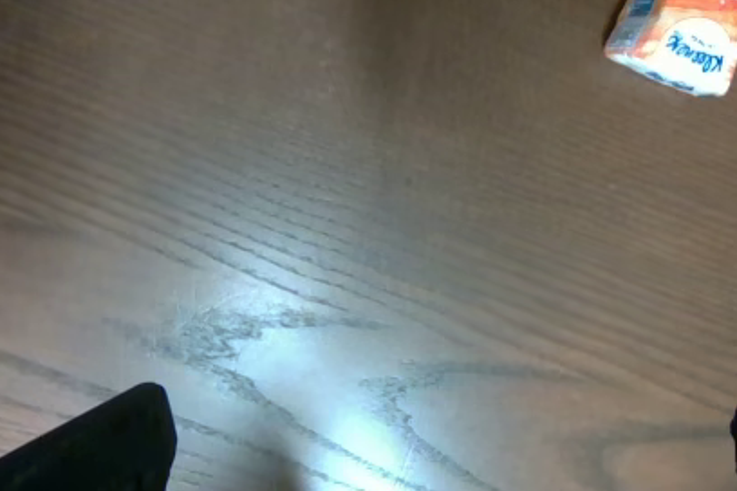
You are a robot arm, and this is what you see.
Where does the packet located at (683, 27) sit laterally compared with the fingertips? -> right by 10.2 cm
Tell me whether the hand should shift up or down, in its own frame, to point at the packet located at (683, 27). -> up
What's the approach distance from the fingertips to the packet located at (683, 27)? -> 19.0 cm
